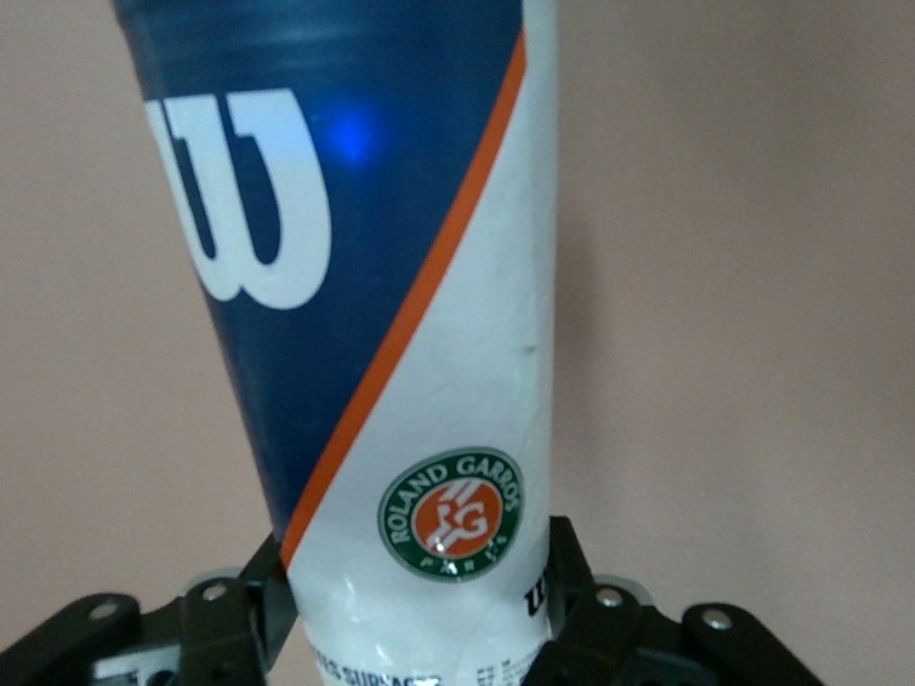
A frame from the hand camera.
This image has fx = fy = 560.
Aligning the claw with the can located at (358, 150) in the gripper frame takes 0.00 metres left and 0.10 metres up.
